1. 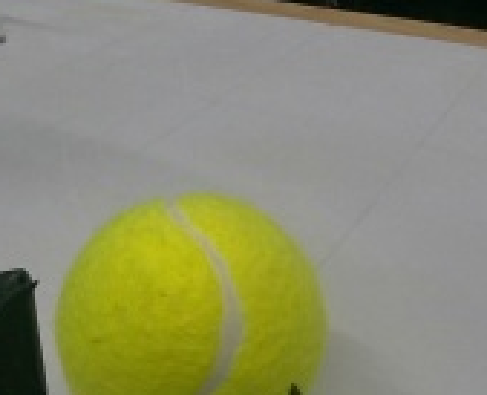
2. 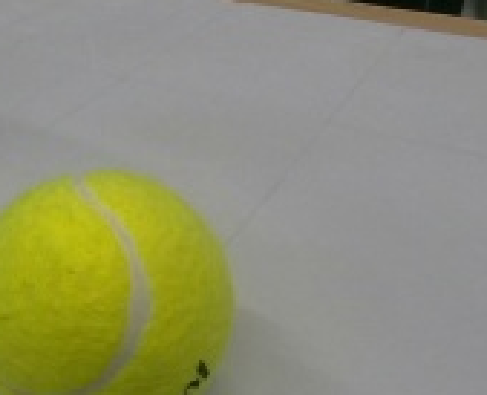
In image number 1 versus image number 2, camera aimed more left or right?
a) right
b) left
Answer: b
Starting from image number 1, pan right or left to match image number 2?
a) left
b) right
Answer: b
